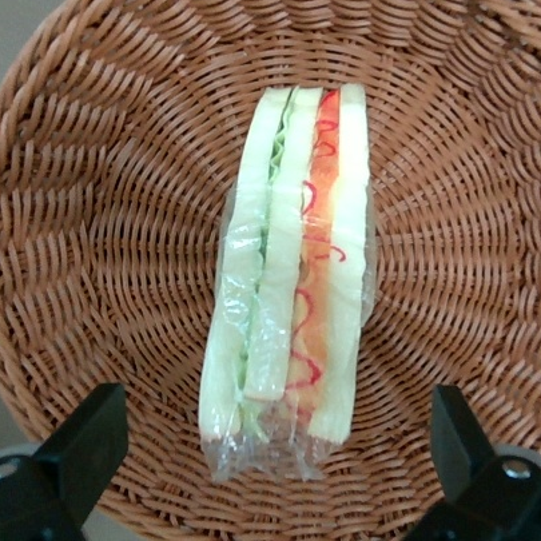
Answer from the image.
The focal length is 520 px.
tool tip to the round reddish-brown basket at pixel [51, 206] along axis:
9 centimeters
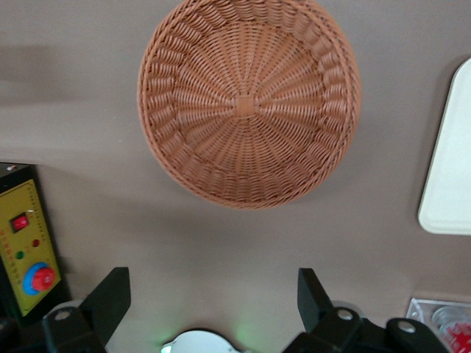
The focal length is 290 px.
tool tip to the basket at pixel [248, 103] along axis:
27 centimeters
